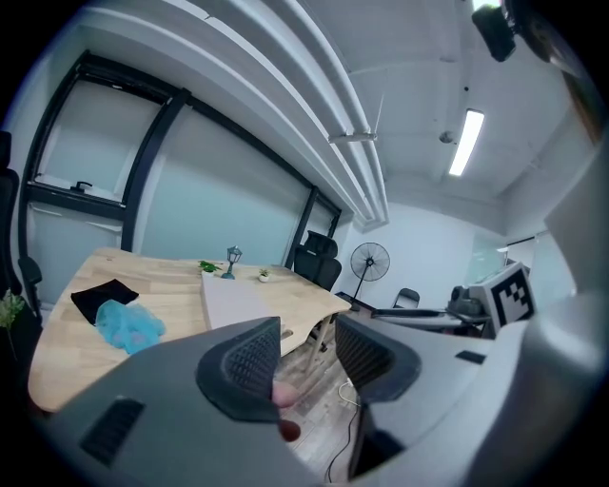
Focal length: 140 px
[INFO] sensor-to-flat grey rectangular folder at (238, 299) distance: 0.48 m
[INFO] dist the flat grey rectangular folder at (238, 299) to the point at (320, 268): 0.76 m
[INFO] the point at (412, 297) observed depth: 2.21 m
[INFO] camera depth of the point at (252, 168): 1.20 m
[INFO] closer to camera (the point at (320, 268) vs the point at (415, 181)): the point at (320, 268)
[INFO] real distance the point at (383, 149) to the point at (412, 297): 2.89 m
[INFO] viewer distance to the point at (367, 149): 1.06 m
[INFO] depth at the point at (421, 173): 2.44 m
